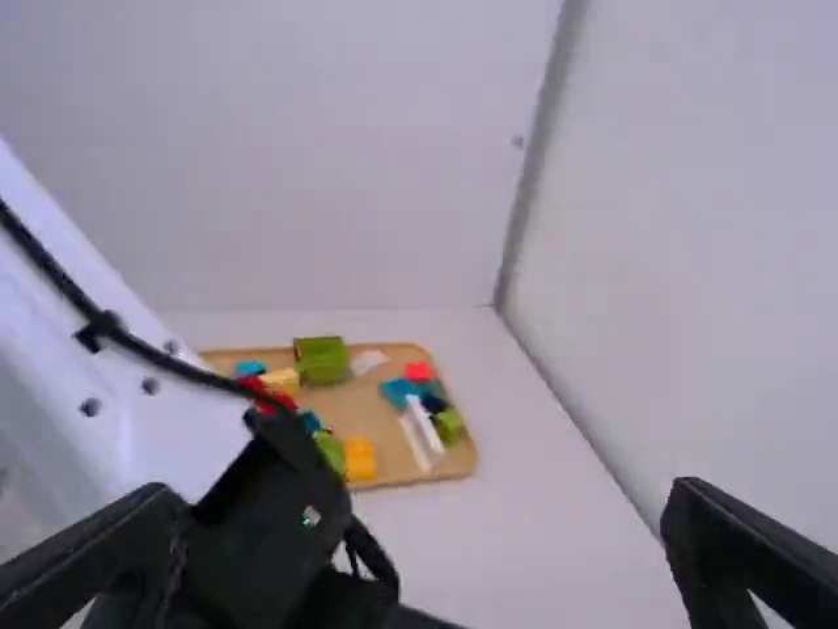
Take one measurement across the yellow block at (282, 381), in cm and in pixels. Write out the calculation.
Real size: about 4.4 cm
Edge pixels: (263, 381), (299, 381)
Size in pixels = 299 - 263 = 36 px
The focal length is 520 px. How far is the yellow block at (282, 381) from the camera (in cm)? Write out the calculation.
Depth = focal length * real size / size in pixels = 520 * 4.4 / 36 = 63.6 cm
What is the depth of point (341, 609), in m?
0.203
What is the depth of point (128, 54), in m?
0.635
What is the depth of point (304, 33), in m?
0.672
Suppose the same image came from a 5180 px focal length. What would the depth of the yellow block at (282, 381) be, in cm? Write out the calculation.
Depth = focal length * real size / size in pixels = 5180 * 4.4 / 36 = 633.1 cm
